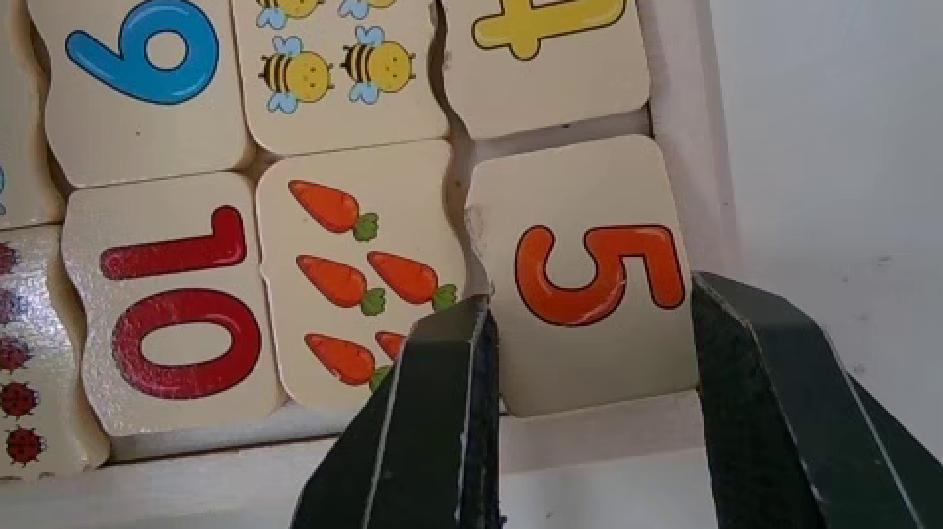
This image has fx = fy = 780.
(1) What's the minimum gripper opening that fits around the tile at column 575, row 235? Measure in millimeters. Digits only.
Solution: 25
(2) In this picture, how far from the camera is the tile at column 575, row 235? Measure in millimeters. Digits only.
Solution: 102
